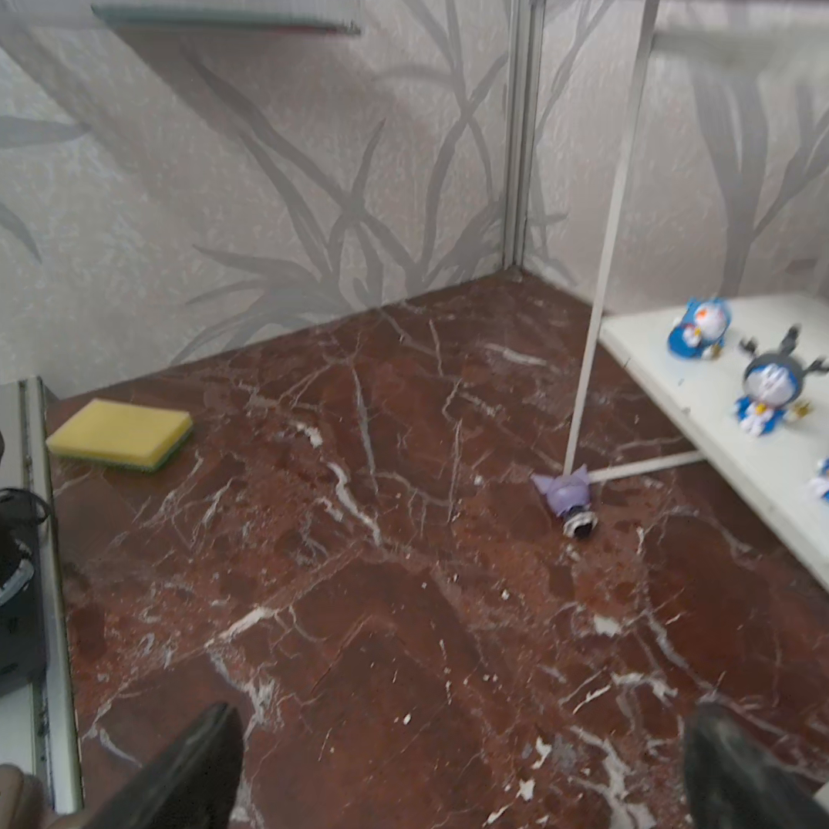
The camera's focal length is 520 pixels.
Suppose the purple-eared toy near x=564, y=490 stays put and the sponge gets nudged toward it. Seen from the camera, does the sponge slide left or right?
Right

To push the sponge toward the purple-eared toy, should I put my hand on the left or right side of the sponge, as seen from the camera?
Left

